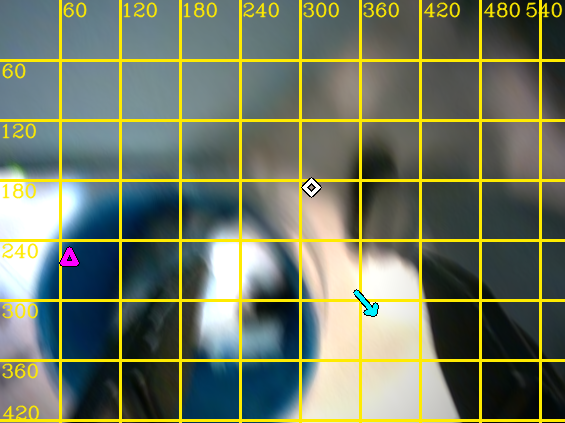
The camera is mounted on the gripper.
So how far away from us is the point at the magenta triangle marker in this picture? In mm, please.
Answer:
359 mm, roughly.
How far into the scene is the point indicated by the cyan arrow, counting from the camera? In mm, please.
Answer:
I'd estimate 607 mm.
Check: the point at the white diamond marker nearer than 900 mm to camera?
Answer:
yes
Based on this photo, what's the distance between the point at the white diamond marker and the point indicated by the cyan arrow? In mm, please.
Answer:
239 mm
